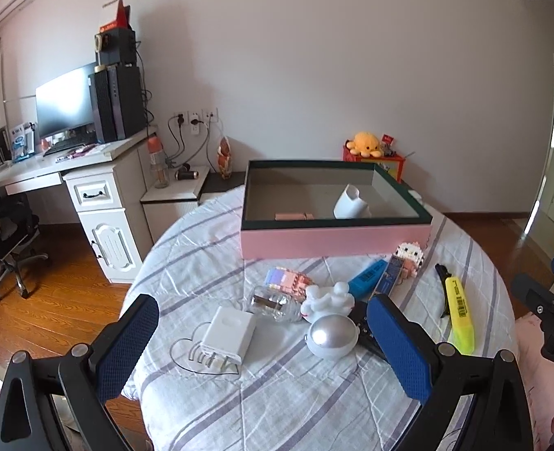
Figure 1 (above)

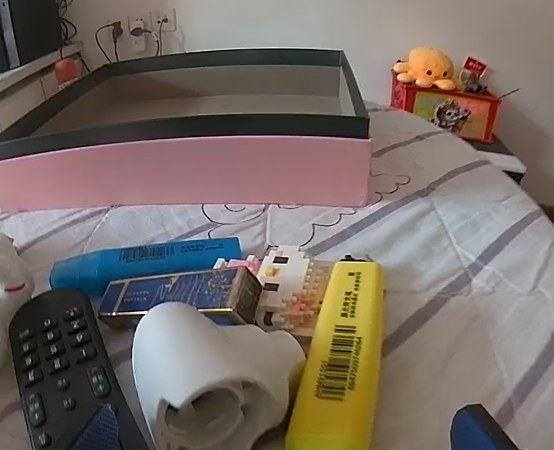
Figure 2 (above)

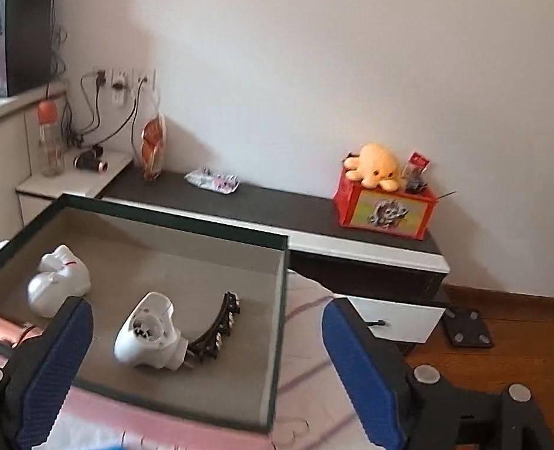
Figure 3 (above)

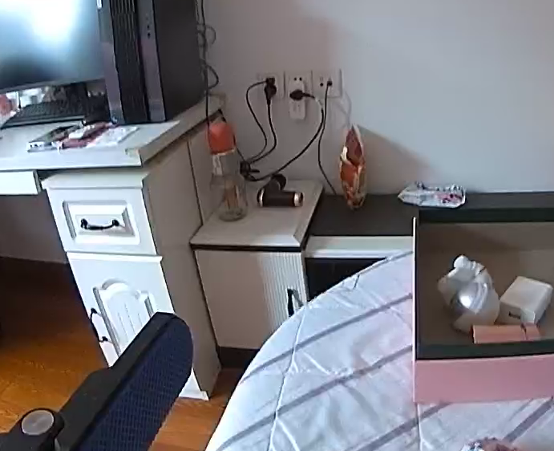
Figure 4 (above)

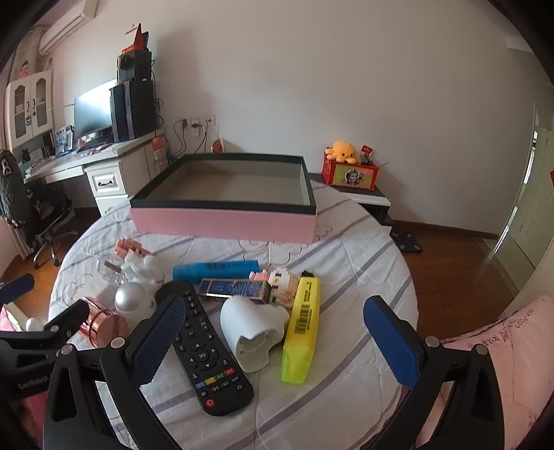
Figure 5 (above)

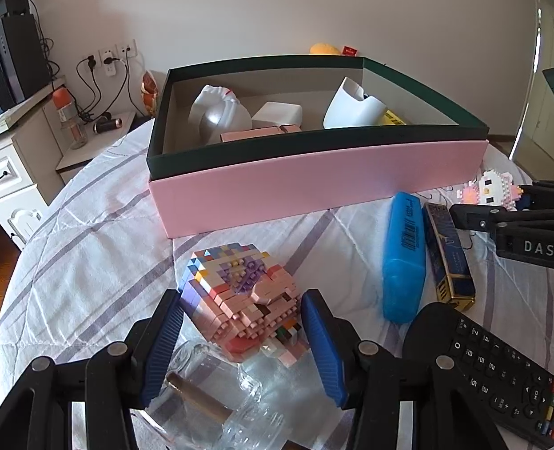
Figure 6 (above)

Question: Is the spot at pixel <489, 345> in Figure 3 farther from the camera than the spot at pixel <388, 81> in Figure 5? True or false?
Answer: True

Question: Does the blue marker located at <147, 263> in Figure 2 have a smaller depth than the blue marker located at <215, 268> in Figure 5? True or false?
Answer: True

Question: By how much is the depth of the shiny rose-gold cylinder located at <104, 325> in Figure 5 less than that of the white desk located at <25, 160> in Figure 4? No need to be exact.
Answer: 99 cm

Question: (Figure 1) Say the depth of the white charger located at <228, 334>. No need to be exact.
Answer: 21 cm

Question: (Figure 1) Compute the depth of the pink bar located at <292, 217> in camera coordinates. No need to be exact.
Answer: 34 cm

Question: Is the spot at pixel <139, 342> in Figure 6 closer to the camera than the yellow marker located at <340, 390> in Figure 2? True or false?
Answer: True

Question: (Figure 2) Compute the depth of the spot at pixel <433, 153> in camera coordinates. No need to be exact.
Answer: 32 cm

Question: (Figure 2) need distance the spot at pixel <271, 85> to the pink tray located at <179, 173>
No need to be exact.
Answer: 24 cm

